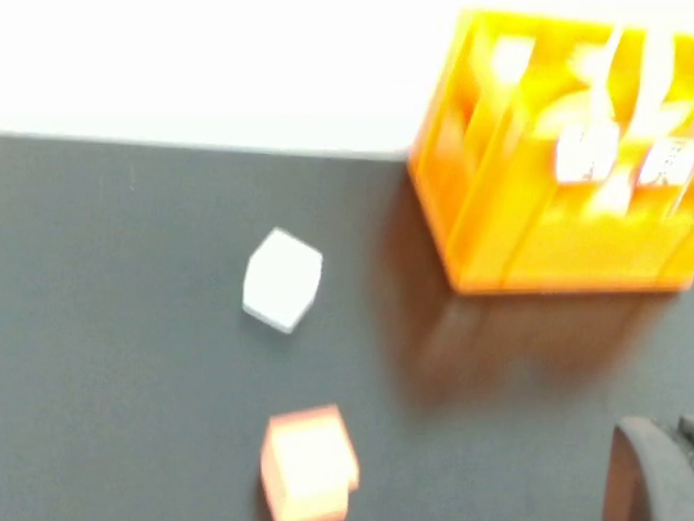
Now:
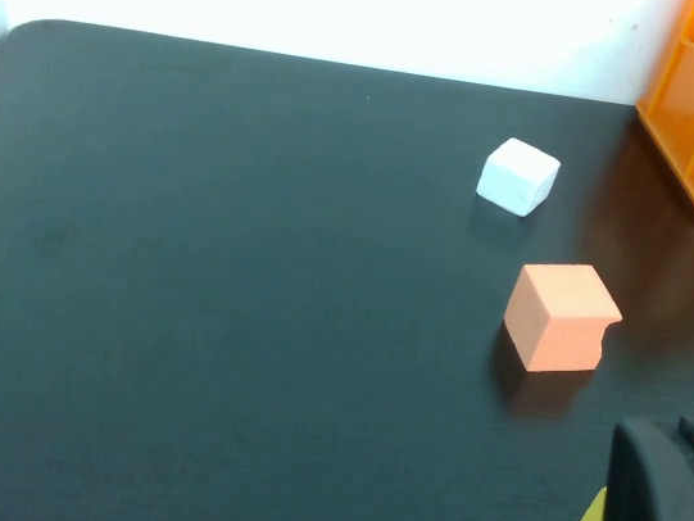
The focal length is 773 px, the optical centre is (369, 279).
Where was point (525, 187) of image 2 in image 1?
[285, 302]
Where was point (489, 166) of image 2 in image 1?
[248, 281]
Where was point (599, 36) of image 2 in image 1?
[367, 95]
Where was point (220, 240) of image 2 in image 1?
out of view
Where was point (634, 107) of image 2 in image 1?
[410, 155]
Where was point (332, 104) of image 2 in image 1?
[86, 201]
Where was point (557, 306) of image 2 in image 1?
[296, 482]
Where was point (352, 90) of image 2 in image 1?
[109, 177]
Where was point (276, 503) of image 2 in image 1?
out of view
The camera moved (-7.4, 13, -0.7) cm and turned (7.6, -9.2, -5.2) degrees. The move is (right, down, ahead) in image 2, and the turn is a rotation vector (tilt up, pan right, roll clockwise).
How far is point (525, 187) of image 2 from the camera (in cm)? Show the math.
Same point in image 1: (285, 302)
Lens distortion: small
With the camera's turn undone = (285, 302) rotated by (-7.6, 9.2, 5.2) degrees = (403, 403)
Parallax in y = 403 - 187 = 216 px
Pixels from centre = 403 - 279 = 124 px
Depth = (focal length * move down - pixels from centre * move ahead) / parallax = (773 * 13 - 124 * (-0.7)) / 216 = (10049 - (-86.8)) / 216 = 10135.8 / 216 = 46.9 cm
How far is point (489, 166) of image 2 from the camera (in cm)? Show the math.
Same point in image 1: (248, 281)
Lens distortion: small
With the camera's turn undone = (248, 281) rotated by (-7.6, 9.2, 5.2) degrees = (368, 378)
Parallax in y = 378 - 166 = 212 px
Pixels from centre = 378 - 279 = 99 px
Depth = (focal length * move down - pixels from centre * move ahead) / parallax = (773 * 13 - 99 * (-0.7)) / 212 = (10049 - (-69.3)) / 212 = 10118.3 / 212 = 47.7 cm
